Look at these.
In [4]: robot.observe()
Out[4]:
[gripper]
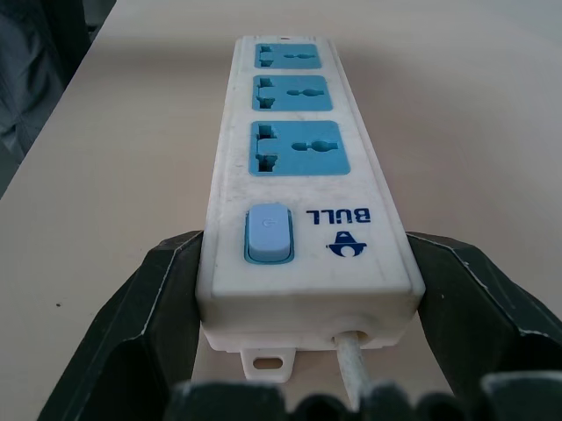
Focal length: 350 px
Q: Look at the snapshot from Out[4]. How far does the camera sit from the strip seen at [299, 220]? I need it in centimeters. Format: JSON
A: {"result_cm": 9.0}
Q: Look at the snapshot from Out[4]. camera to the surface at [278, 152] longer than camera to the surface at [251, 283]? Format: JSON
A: {"result": true}
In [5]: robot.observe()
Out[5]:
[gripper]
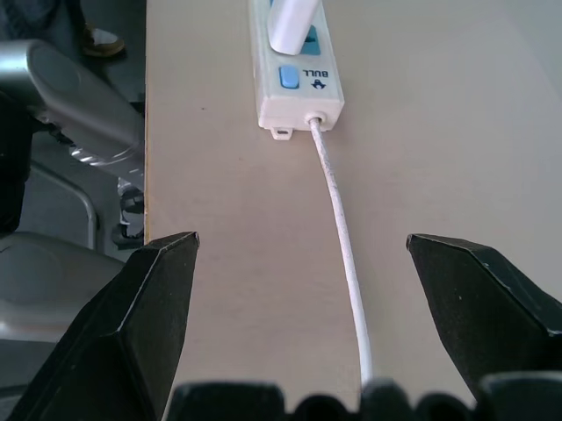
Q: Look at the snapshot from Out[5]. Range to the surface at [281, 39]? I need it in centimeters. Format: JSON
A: {"result_cm": 22.4}
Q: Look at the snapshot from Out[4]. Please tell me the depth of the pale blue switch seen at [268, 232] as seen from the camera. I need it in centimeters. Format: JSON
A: {"result_cm": 8.3}
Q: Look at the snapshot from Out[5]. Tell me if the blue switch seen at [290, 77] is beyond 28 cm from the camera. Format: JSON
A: {"result": false}
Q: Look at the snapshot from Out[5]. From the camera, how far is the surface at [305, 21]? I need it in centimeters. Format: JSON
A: {"result_cm": 21.4}
